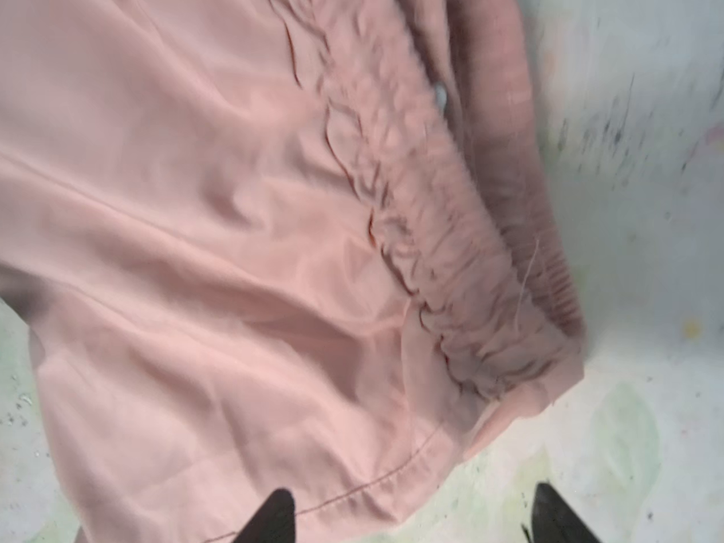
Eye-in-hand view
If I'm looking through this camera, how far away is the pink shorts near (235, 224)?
Depth: 16.4 centimetres.
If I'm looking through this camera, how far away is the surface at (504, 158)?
Depth: 15.6 centimetres.
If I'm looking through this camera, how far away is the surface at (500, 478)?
Depth: 17.4 centimetres.
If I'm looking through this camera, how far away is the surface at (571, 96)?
Depth: 16.1 centimetres.
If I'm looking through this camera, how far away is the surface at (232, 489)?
Depth: 17.1 centimetres.
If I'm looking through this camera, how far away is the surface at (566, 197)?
Depth: 16.3 centimetres.
